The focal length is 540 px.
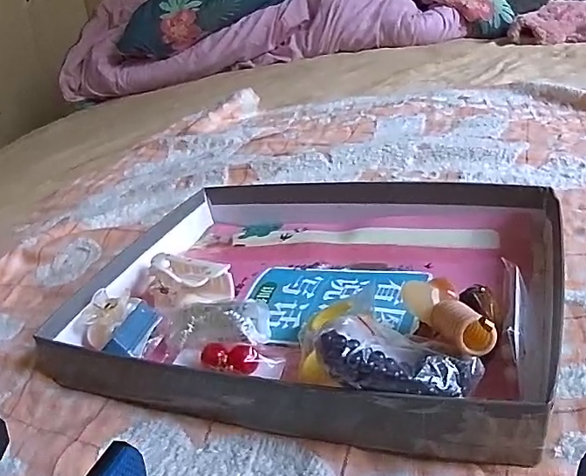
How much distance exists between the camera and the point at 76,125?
1410 millimetres

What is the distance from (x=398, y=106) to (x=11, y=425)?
2.211ft

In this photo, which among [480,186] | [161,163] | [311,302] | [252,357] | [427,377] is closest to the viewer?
[427,377]

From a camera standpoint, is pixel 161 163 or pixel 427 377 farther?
pixel 161 163

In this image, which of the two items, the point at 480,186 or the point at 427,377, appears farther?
the point at 480,186

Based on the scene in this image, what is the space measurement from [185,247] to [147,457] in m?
0.23

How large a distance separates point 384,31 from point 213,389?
4.738 feet

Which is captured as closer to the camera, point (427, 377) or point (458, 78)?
point (427, 377)

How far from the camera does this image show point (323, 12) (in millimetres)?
1519

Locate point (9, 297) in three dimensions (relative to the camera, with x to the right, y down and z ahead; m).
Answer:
(-0.286, 0.051, 0.481)

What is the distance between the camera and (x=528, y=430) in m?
0.19

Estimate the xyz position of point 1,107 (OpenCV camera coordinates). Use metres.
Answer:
(-1.467, -0.681, 2.350)

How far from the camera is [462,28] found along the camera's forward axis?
1.48 metres

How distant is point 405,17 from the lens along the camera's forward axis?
4.860 ft

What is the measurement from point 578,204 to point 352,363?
30.8cm

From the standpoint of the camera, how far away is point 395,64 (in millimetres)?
1224

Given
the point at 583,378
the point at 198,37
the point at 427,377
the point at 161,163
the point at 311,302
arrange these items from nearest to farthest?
the point at 427,377 < the point at 583,378 < the point at 311,302 < the point at 161,163 < the point at 198,37

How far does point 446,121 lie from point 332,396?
55.3 centimetres

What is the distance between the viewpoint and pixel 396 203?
1.380ft

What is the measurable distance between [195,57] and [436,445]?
1594 millimetres

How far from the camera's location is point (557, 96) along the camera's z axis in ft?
2.38

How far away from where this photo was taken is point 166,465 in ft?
0.83

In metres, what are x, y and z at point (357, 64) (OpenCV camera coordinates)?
(0.155, -0.441, 1.307)
